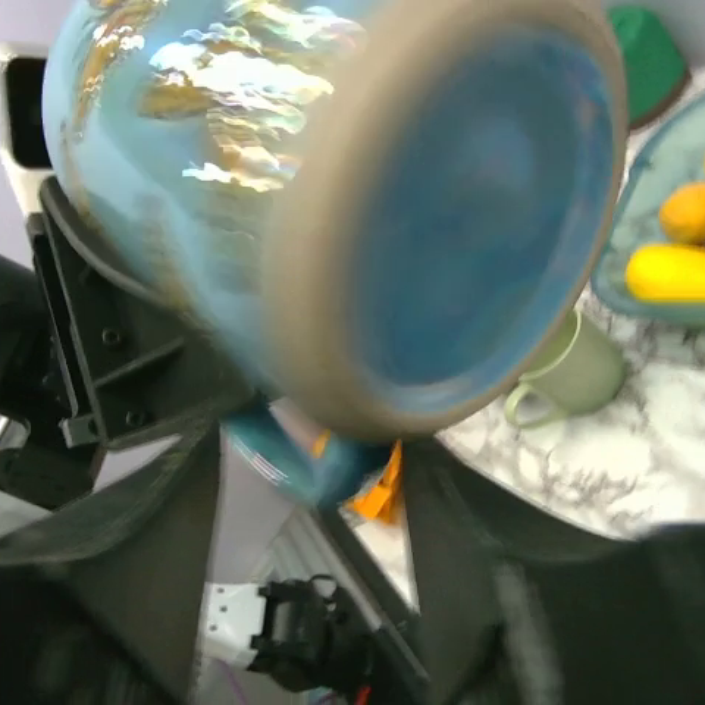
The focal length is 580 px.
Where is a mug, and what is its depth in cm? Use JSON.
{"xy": [576, 373], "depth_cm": 51.3}
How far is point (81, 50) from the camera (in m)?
0.116
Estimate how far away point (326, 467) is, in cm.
14.0
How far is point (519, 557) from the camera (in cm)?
6.0
